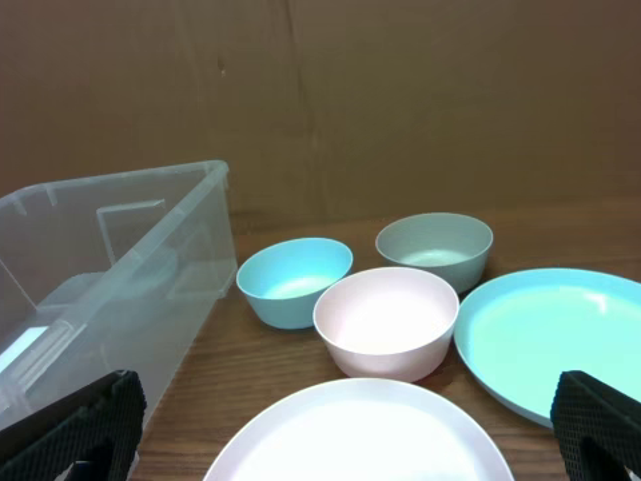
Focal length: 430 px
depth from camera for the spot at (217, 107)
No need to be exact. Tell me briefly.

Depth: 59 centimeters.

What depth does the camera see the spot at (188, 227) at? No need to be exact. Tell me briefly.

40 centimeters, roughly.

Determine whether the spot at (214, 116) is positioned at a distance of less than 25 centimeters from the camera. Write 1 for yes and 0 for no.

0

